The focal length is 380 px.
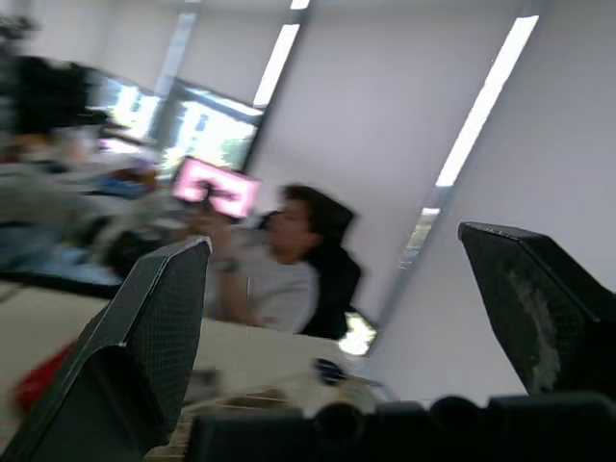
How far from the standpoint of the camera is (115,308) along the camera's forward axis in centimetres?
6.6

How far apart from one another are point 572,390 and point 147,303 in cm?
7.5

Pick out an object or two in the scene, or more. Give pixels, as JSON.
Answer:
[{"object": "seated person", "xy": [290, 261]}]

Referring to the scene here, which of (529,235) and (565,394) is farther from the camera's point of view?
(529,235)

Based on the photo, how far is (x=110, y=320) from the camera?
0.064 metres

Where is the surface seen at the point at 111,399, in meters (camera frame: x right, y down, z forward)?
(-0.034, 0.028, 0.062)

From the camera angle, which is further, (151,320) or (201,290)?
(201,290)

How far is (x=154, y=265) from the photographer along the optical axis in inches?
2.98

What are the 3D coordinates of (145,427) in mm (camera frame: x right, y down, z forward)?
(-31, 37, 69)

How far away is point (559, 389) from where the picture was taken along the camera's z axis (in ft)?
0.210

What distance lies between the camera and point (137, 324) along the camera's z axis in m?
0.063

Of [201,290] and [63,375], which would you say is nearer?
[63,375]

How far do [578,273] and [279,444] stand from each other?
0.059 meters

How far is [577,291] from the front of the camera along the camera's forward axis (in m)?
0.063

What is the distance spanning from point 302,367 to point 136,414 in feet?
2.490

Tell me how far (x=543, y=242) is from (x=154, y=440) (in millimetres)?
86

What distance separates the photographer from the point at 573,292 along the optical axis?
0.205 feet

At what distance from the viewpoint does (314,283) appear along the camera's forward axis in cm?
103.8
